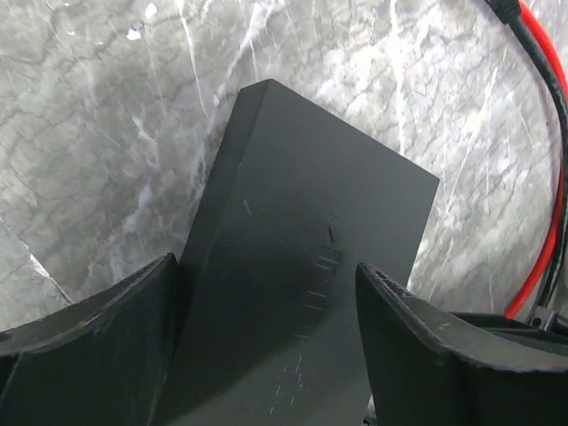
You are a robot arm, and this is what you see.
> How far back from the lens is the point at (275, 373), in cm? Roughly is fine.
It's about 15 cm away.
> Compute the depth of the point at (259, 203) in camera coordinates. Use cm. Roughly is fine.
Depth: 14 cm.
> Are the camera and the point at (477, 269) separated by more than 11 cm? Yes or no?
yes
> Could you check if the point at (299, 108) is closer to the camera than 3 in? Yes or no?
no
